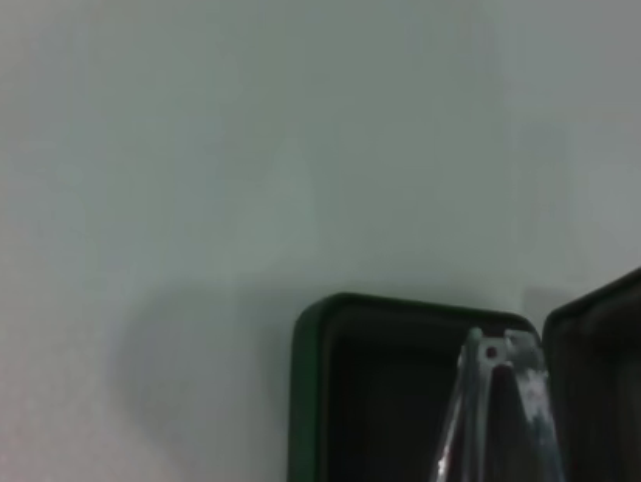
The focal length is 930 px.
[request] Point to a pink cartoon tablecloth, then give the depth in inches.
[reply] I can't answer that: there isn't a pink cartoon tablecloth in the photo.
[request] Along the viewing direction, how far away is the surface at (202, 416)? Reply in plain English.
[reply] It's 8.7 inches away.
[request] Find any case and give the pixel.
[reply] (329, 447)
